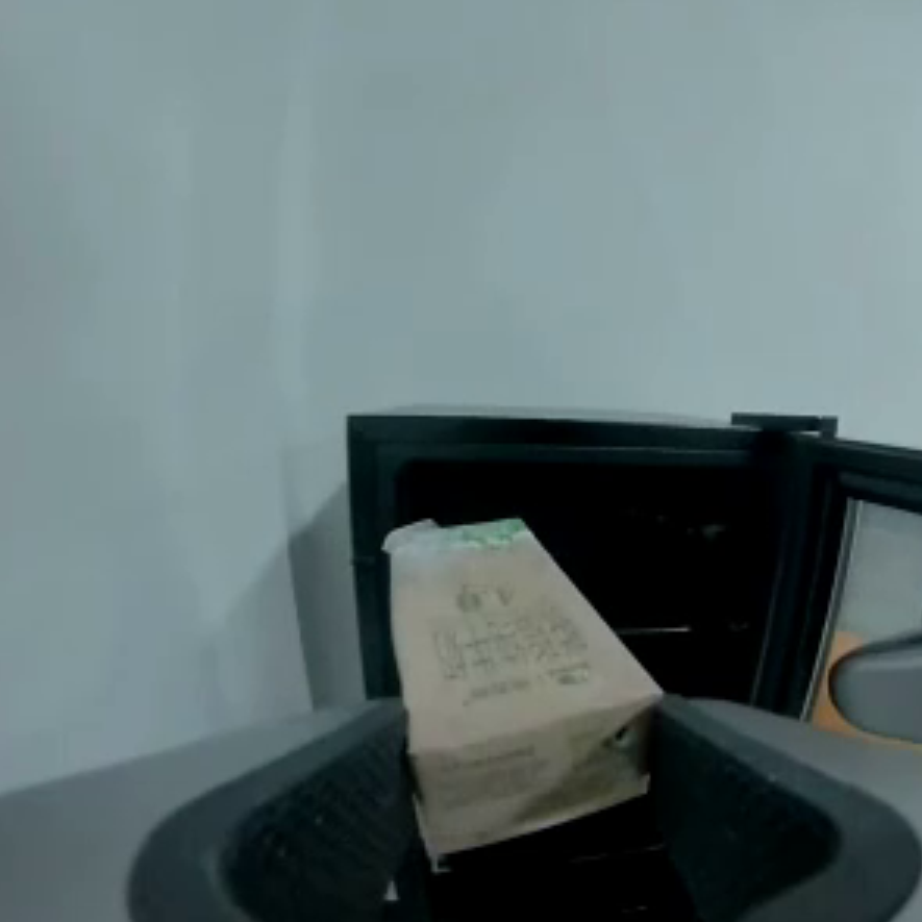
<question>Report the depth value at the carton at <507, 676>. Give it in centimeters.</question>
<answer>9.8 centimeters</answer>
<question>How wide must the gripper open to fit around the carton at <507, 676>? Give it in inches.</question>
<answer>2.1 inches</answer>
